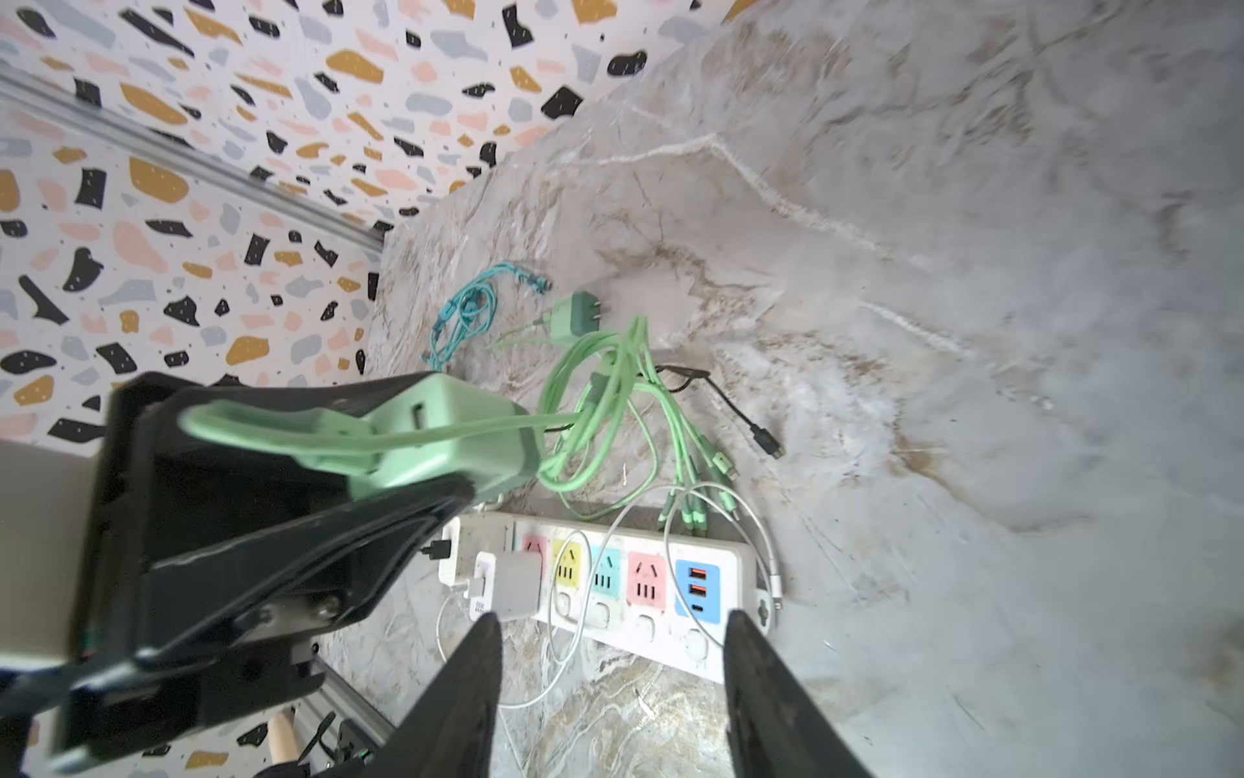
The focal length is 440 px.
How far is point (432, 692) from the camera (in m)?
0.07
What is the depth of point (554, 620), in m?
0.37
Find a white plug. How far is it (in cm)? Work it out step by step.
Position in the image: (503, 587)
Opposite edges: (468, 586), (539, 586)
Size in the image = 539 - 468 = 71 px
Physical size ≈ 6.1 cm
Depth = focal length * physical size / size in the image = 440 * 6.1 / 71 = 37.8 cm
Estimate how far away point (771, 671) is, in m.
0.07
